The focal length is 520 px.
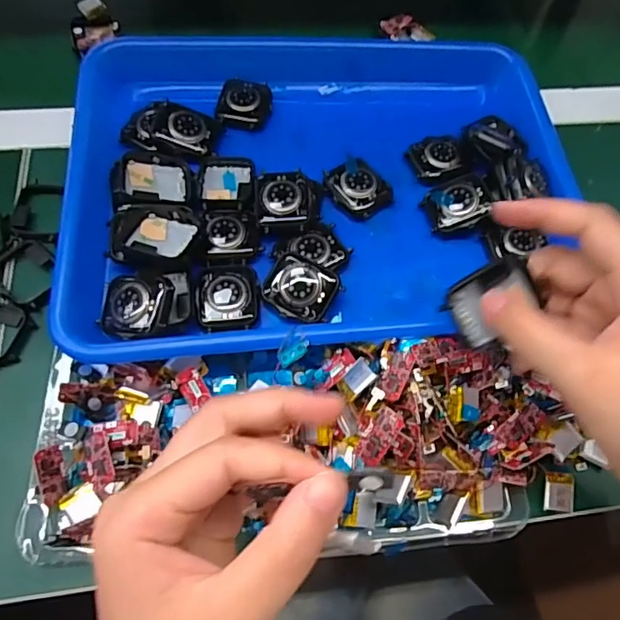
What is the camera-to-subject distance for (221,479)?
170 mm

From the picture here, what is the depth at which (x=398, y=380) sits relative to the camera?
27.9 cm

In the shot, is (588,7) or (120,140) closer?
(120,140)

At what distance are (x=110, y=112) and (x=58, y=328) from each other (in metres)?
0.17

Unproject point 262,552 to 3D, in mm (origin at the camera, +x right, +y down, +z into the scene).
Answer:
(-14, 74, 157)

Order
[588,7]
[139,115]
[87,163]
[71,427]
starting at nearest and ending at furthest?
[71,427], [87,163], [139,115], [588,7]

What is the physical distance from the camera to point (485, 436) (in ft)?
0.95

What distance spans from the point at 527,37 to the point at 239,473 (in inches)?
82.38

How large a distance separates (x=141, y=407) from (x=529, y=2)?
2034mm

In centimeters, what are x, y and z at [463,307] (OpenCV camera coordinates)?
(7.4, -0.1, 24.3)

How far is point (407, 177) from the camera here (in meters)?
0.36

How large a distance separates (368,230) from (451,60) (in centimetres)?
17.6

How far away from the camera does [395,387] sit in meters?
0.28

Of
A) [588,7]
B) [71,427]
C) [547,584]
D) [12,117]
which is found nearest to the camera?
[71,427]

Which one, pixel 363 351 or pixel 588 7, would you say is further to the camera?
pixel 588 7

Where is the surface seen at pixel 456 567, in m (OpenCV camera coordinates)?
(0.151, 0.265, 0.517)

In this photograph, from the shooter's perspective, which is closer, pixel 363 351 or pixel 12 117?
pixel 363 351

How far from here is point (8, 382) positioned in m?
0.32

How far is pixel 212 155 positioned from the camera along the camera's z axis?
1.185ft

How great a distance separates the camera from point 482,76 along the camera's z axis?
41.2 cm

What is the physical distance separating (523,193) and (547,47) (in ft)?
5.75

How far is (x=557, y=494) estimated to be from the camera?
0.28 meters

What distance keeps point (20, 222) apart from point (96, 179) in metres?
0.06
